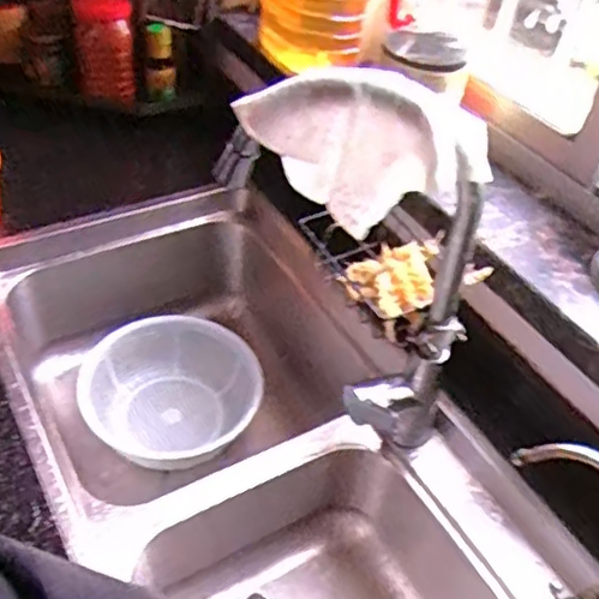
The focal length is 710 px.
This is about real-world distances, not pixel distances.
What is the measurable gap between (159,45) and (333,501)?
73.1 cm

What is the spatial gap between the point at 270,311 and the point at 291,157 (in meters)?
0.625

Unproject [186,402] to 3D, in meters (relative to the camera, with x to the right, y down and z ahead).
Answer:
(-0.168, 0.153, 1.060)

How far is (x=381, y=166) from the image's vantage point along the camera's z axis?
0.582 metres

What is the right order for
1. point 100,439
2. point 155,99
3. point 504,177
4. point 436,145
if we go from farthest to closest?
point 155,99, point 100,439, point 504,177, point 436,145

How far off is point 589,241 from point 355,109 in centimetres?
37.1

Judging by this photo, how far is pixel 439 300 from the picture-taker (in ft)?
2.204

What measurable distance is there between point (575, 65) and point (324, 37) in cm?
35.1

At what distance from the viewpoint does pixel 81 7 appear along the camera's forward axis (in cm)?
104.6

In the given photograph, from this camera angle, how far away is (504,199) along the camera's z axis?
0.834 meters

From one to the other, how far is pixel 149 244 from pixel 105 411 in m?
0.251

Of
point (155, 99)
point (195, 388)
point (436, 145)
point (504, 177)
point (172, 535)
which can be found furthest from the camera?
point (155, 99)

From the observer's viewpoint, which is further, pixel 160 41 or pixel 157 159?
pixel 157 159

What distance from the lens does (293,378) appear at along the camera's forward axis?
128.5 centimetres

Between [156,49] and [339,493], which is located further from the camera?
[156,49]

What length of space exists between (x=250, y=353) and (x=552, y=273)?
0.491 metres

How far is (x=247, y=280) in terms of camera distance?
114.0cm

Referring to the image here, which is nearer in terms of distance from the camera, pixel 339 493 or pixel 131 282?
pixel 339 493

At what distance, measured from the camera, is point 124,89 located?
3.806ft

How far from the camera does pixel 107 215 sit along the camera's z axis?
3.297 feet

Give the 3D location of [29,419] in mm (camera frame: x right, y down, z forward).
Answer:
(-285, 126, 749)

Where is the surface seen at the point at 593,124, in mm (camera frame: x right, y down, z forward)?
(323, -193, 783)

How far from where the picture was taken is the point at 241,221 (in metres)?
1.094
